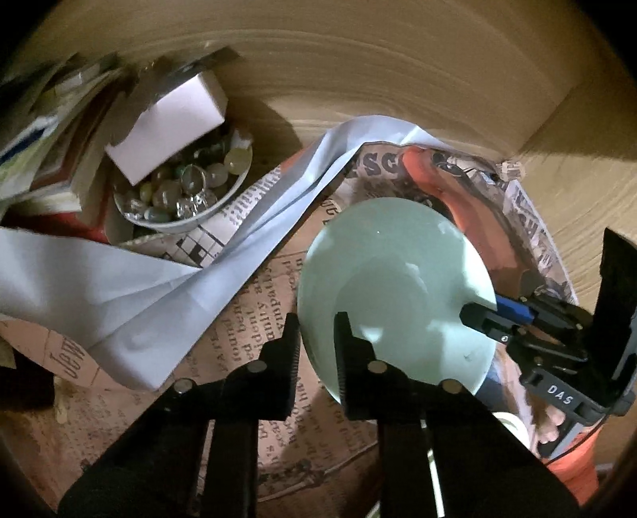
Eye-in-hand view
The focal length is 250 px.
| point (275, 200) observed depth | 17 cm. |
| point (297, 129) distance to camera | 21 cm. |
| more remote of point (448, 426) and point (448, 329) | Point (448, 329). |
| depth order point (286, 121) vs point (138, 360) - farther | Point (286, 121). |
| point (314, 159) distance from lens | 18 cm. |
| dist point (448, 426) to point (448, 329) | 13 cm. |
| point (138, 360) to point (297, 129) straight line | 23 cm. |
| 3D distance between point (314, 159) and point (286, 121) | 6 cm. |
